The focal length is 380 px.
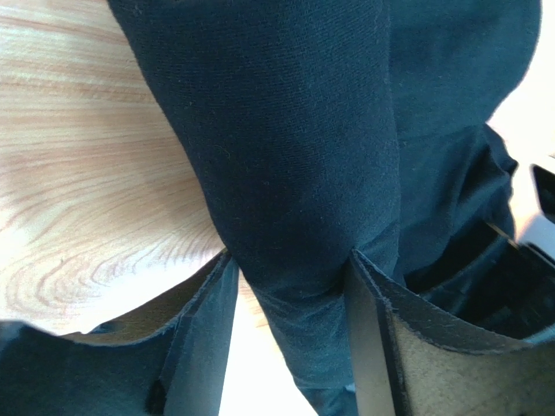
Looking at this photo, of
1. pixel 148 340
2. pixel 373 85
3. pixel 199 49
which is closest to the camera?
pixel 148 340

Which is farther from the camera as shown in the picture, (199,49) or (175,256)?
(175,256)

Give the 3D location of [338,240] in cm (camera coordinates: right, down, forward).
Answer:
(2.1, 1.1, 12.7)

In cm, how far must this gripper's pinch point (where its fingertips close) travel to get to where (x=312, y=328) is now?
3.0

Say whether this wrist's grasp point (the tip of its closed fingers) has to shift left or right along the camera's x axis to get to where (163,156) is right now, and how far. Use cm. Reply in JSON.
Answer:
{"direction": "left", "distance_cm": 4.3}

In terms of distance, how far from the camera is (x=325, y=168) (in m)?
0.109

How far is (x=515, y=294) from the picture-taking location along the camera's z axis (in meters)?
0.200

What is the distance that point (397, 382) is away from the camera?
0.072 meters

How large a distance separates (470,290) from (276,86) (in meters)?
0.192

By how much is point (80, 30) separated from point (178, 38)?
0.120 ft

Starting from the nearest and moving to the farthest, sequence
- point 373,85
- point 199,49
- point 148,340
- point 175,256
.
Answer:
point 148,340 → point 199,49 → point 373,85 → point 175,256

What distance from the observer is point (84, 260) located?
12.9cm

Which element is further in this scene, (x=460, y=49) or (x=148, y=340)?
(x=460, y=49)

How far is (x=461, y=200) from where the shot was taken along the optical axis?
214mm

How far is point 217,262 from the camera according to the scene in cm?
12.6

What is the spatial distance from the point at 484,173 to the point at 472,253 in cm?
4.8

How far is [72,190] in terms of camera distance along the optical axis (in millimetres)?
117

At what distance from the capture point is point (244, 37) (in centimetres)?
8.2

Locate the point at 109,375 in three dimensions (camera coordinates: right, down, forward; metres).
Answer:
(-0.022, 0.022, 0.049)

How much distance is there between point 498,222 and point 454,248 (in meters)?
0.034

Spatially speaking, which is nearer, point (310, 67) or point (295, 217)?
point (310, 67)

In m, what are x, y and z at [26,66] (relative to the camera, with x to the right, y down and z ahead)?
(-0.064, -0.036, 0.098)

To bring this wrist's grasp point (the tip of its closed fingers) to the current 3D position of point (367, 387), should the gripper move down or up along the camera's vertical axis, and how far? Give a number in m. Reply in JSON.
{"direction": "down", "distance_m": 0.029}

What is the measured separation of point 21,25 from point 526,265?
24.4 centimetres

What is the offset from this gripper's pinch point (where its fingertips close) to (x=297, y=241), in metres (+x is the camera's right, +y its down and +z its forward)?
(0.001, -0.010, -0.027)

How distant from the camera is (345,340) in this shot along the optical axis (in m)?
0.167

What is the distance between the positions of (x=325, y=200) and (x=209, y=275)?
42 millimetres
